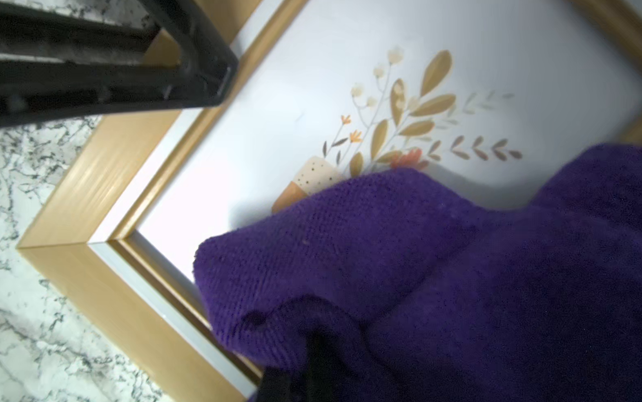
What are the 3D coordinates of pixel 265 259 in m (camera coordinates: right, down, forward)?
(-0.017, 0.016, 0.082)

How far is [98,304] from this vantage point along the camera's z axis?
0.292 ft

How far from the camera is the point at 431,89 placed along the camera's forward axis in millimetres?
88

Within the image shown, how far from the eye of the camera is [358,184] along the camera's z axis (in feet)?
0.285

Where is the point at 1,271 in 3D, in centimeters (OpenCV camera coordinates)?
(-13.8, 2.8, 10.6)

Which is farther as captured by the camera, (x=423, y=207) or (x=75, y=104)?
(x=423, y=207)

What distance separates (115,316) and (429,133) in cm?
12.0

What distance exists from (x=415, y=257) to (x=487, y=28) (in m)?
0.067

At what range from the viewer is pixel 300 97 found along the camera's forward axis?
89 mm

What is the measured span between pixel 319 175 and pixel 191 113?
4.5 centimetres

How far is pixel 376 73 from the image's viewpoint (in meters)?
0.088

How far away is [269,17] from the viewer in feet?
0.263

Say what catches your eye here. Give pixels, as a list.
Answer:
- deep purple cloth (464,291)

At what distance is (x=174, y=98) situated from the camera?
7.1 centimetres

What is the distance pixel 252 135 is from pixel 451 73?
6.5 cm

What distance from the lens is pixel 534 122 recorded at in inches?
3.47

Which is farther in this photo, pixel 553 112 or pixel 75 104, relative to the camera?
pixel 553 112
